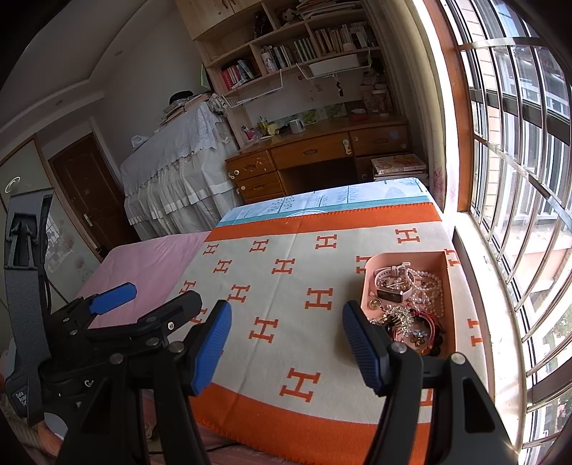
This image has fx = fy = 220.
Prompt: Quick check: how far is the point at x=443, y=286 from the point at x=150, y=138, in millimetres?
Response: 2310

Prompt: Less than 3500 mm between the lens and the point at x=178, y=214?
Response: yes

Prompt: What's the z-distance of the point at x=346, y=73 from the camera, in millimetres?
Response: 1170

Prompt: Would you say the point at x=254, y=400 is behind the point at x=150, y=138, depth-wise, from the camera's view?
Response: no

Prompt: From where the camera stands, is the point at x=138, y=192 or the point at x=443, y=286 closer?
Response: point at x=443, y=286

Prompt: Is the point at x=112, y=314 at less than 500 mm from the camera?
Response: no

